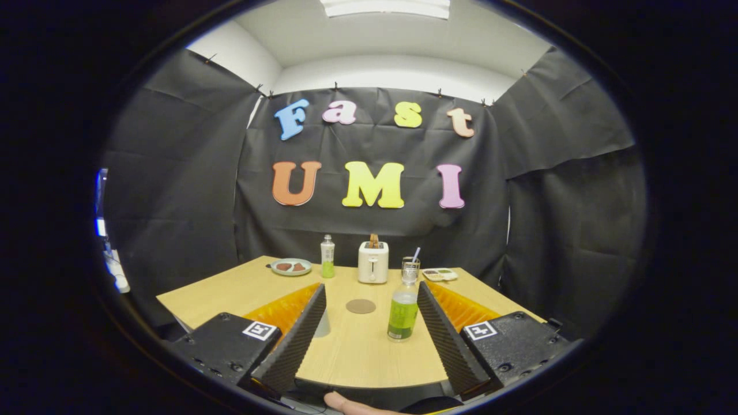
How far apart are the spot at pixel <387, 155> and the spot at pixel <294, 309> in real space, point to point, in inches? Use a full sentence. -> Measured in 3D, the distance from the spot at pixel <387, 155> to the spot at pixel <294, 309> is 43.5 inches.
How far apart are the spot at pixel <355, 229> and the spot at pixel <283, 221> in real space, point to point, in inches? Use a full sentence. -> Measured in 3D, the distance from the spot at pixel <355, 229> to the spot at pixel <283, 221> is 17.0 inches.
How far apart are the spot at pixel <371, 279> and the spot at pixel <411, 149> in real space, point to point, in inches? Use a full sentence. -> Measured in 3D, the distance from the spot at pixel <371, 279> to the spot at pixel <411, 149> is 35.0 inches.
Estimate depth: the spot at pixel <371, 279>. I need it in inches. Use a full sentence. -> From the lens, the spot at pixel <371, 279> is about 28.3 inches away.
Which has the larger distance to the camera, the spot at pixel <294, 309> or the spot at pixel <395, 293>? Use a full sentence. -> Depth comparison of the spot at pixel <294, 309> and the spot at pixel <395, 293>: the farther is the spot at pixel <395, 293>.
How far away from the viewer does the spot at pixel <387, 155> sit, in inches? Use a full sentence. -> Relative to the camera, the spot at pixel <387, 155> sits at a depth of 42.9 inches.
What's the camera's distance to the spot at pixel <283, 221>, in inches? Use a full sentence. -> The distance between the lens and the spot at pixel <283, 221> is 39.7 inches.
